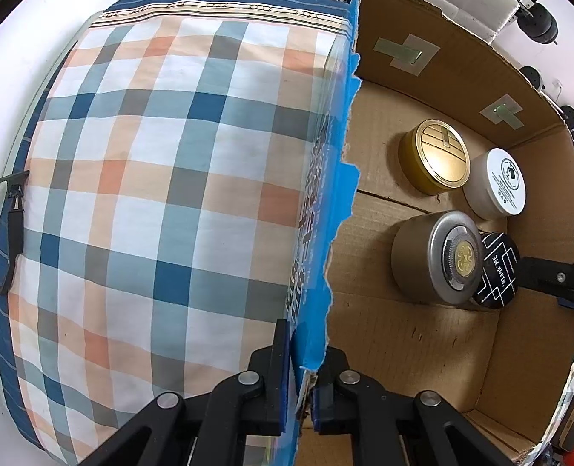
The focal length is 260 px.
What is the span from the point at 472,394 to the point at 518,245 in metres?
0.178

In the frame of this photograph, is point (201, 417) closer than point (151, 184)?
Yes

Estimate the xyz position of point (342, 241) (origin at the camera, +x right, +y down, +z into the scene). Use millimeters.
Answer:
(43, 6, 201)

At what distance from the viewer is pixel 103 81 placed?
193 mm

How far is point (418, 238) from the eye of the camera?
16.8 cm

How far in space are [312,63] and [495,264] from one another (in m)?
0.262

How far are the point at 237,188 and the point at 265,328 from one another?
110 mm

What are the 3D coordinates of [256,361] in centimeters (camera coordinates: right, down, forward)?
(-1.2, 4.8, 8.9)

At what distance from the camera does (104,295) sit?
17.8cm

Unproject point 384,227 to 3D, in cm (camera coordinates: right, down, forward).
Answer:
(8.1, -0.6, 20.7)

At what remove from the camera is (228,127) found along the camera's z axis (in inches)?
7.99

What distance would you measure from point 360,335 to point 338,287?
0.147 feet

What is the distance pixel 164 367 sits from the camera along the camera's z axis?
0.178 m

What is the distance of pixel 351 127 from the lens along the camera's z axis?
212 mm

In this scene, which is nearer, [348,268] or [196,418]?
[196,418]

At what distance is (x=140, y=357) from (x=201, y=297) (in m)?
0.080

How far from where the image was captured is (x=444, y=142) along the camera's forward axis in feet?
0.624

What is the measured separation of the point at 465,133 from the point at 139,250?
344 mm

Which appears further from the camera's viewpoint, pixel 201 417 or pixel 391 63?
pixel 391 63

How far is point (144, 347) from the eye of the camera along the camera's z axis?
0.582ft

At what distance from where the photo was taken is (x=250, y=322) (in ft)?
0.624
